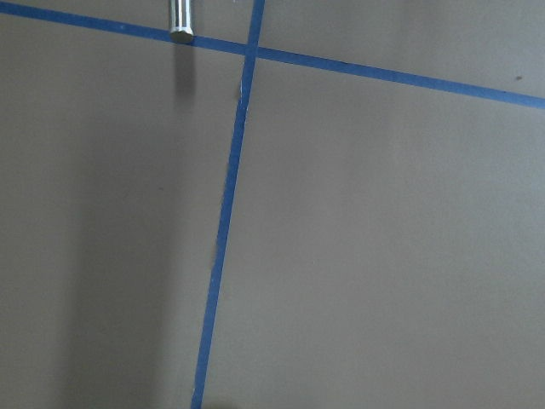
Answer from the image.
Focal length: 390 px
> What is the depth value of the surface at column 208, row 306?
372 millimeters.
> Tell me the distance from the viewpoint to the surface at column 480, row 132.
388 millimeters.
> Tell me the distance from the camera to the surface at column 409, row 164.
383 millimeters.
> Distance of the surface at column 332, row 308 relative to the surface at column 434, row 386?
131 millimeters.
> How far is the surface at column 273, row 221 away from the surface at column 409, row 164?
143 millimeters.
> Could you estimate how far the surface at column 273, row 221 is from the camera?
375 millimeters.
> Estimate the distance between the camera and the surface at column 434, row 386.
391 millimeters.
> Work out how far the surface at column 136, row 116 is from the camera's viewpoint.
362 millimeters.
